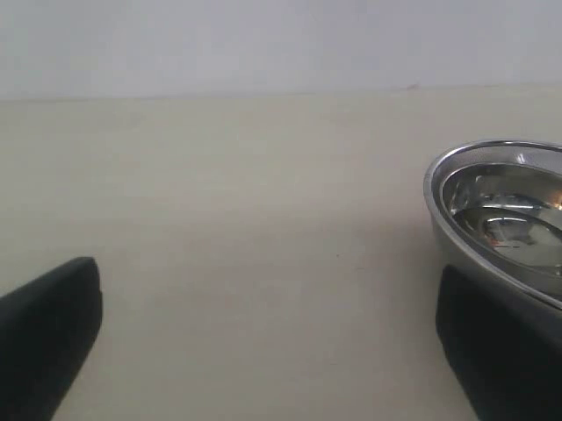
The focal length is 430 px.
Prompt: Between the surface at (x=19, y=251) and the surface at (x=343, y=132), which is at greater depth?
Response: surface at (x=343, y=132)

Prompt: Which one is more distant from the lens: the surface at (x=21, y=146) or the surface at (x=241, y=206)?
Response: surface at (x=21, y=146)

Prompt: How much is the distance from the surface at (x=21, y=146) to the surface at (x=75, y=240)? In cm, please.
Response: 21.2

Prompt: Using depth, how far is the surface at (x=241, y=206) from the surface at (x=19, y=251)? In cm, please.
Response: 19.7

